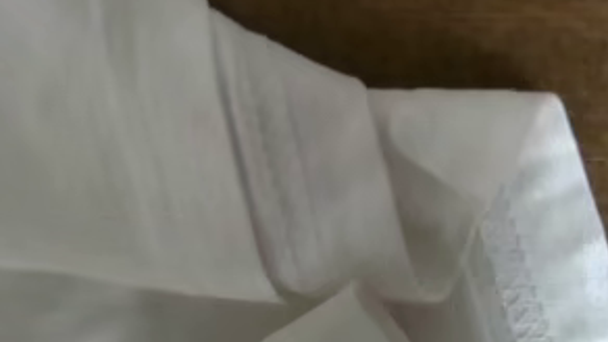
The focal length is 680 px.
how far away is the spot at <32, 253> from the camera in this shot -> around 0.138 metres
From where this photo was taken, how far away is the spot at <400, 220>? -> around 0.117 metres
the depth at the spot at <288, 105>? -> around 0.122 metres
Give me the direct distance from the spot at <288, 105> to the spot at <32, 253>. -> around 0.062 metres
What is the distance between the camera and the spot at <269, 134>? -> around 0.122 metres
